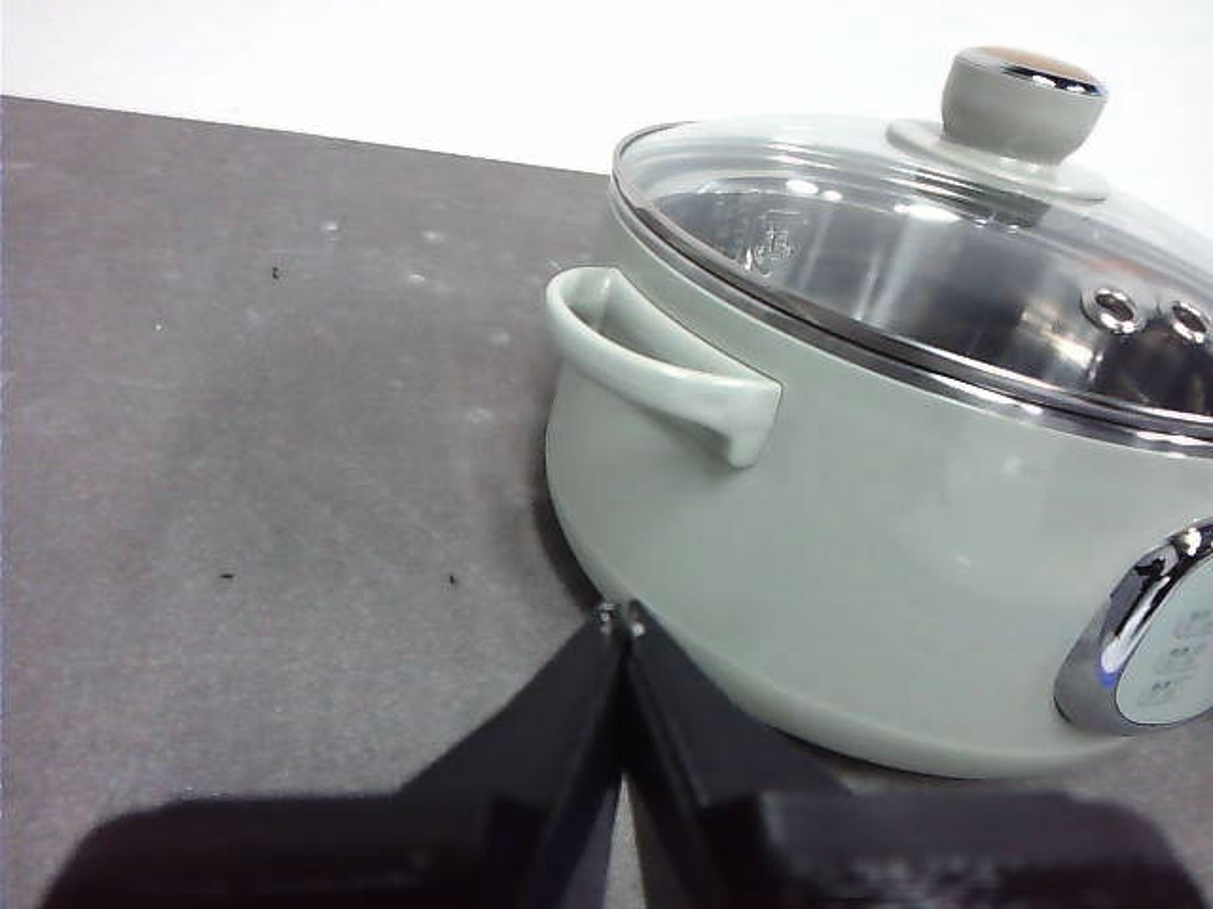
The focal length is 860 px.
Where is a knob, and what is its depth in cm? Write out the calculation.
Pixel: (1020, 105)
Opposite edges: (946, 85), (1092, 125)
Size in pixels = sqrt((1092 - 946)^2 + (125 - 85)^2) = 151 px
Physical size: about 4.4 cm
Depth = focal length * physical size / size in pixels = 860 * 4.4 / 151 = 25.1 cm
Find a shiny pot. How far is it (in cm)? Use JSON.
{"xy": [882, 425], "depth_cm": 20.4}
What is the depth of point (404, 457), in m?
0.366
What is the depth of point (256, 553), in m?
0.302
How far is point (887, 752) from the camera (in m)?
0.253
